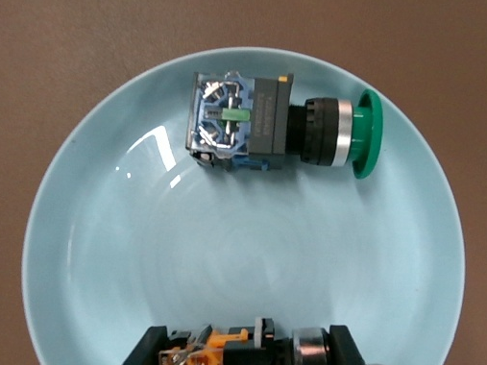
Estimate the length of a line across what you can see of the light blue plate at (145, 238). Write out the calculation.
Actual span ≈ 18.0 cm
Edges: (29, 222), (459, 218)
Apparent span = sqrt((459 - 29)^2 + (222 - 218)^2) = 430 px
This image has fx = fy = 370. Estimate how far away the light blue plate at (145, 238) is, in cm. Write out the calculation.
Depth = focal length * actual span / apparent span = 370 * 18.0 / 430 = 15.5 cm
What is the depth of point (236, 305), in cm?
16.8
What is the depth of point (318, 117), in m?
0.15
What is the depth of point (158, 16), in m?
0.18
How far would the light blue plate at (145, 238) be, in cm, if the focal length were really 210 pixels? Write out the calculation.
Depth = focal length * actual span / apparent span = 210 * 18.0 / 430 = 8.8 cm
